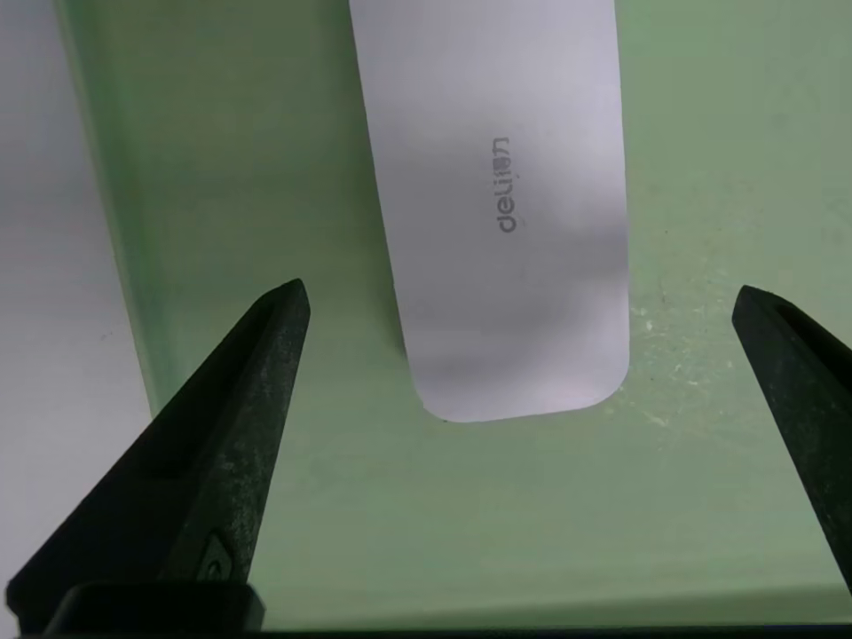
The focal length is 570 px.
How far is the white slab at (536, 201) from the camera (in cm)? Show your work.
Actual size ≈ 6.0 cm
Opposite edges: (381, 213), (626, 195)
Apparent size = sqrt((626 - 381)^2 + (213 - 195)^2) = 246 px
Distance = focal length * actual size / apparent size = 570 * 6.0 / 246 = 13.9 cm
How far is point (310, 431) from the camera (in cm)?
18.9
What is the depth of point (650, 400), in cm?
19.0
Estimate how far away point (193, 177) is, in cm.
16.5
